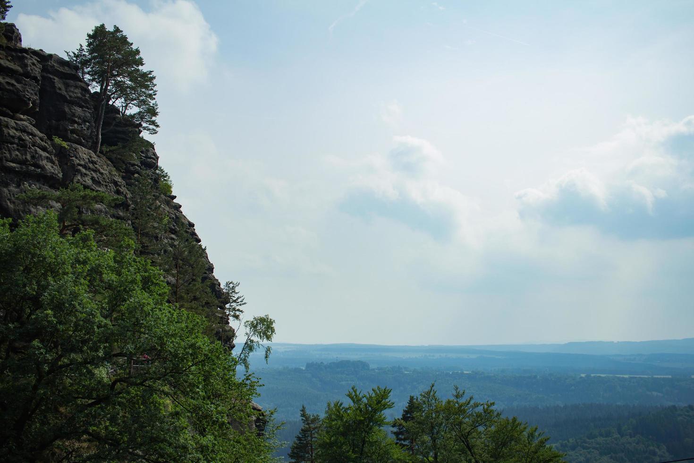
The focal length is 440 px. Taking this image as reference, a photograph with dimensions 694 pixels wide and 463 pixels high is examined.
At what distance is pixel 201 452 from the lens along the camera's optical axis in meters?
20.1

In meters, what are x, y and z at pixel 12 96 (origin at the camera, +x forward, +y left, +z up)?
(38.22, 28.84, 11.60)

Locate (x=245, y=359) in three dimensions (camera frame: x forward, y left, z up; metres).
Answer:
(39.28, 8.96, -11.30)

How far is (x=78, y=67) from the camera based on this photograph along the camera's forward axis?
5034 centimetres

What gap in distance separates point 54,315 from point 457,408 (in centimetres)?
3571

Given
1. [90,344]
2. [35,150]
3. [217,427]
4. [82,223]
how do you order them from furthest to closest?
[35,150]
[82,223]
[217,427]
[90,344]

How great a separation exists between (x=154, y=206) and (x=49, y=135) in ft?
39.5

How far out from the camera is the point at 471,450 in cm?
4100

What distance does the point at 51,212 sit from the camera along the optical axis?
22.8m

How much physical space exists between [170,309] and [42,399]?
675cm

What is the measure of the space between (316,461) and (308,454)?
19032mm

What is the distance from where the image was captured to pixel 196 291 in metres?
44.9

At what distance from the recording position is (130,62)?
49.9 m

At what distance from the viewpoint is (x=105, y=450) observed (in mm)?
18438

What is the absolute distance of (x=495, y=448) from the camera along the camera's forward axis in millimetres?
40344

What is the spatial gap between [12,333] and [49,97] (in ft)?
112

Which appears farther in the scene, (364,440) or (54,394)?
(364,440)

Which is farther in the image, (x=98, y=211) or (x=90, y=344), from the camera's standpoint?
(x=98, y=211)

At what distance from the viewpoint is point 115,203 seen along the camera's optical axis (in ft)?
135

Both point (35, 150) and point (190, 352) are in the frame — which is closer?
point (190, 352)

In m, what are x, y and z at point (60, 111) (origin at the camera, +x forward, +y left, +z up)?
(44.00, 28.43, 11.91)

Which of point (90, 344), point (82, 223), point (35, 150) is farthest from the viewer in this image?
point (35, 150)

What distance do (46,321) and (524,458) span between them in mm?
38019
